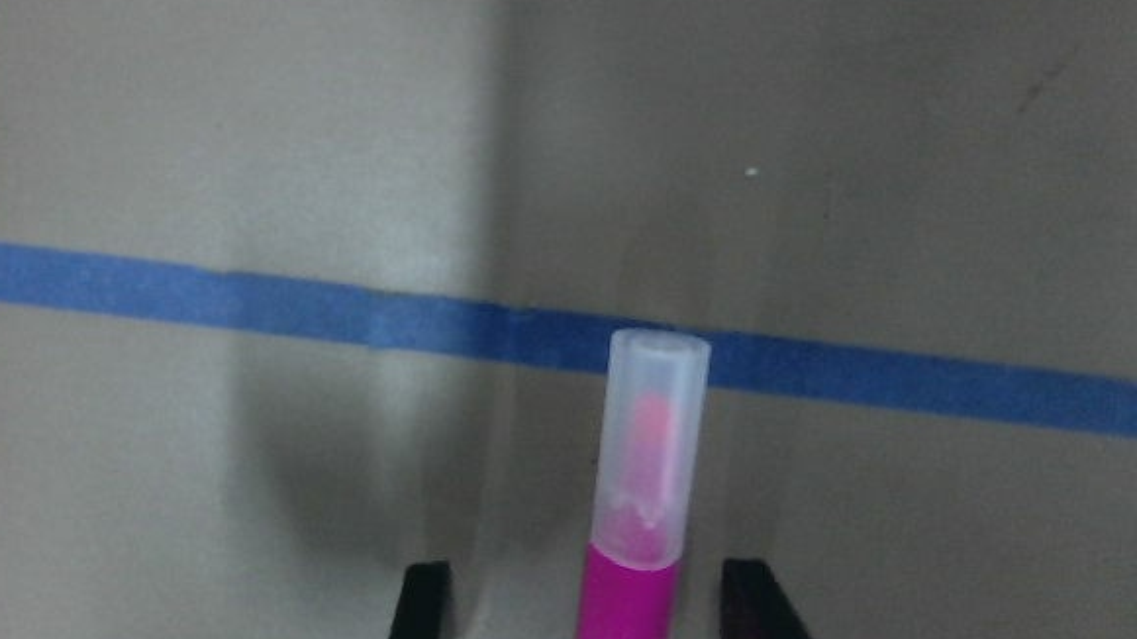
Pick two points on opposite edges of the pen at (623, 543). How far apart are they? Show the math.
Physical span ≈ 1.4 cm
Edges: (591, 539), (680, 550)
Span in the image = sqrt((680 - 591)^2 + (550 - 539)^2) = 90 px
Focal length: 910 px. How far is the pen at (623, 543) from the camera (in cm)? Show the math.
Distance from the camera = focal length * physical span / span in the image = 910 * 1.4 / 90 = 14.2 cm
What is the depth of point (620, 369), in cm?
14.2
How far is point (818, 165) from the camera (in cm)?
14.5
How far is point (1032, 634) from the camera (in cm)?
16.1
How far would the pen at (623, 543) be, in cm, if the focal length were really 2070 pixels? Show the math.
Distance from the camera = focal length * physical span / span in the image = 2070 * 1.4 / 90 = 32.2 cm
